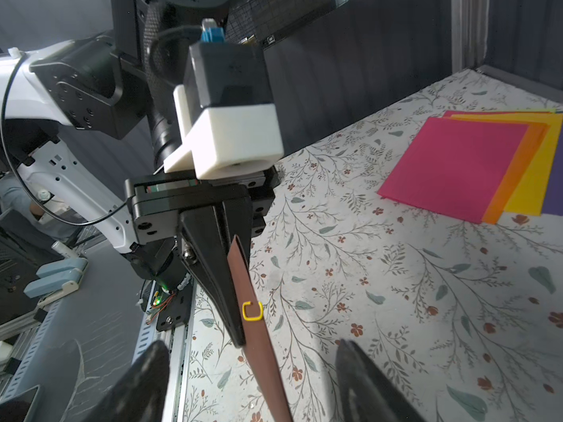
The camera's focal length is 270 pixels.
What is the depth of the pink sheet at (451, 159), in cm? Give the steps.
True size ≈ 16.1 cm
Edges: (413, 140), (500, 183)
Apparent size = √((500 - 413)² + (183 - 140)²) = 97 px
Distance from the camera = focal length × true size / apparent size = 270 × 16.1 / 97 = 44.8 cm
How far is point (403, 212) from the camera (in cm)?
43.9
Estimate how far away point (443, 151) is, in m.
0.480
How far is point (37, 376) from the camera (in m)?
0.585
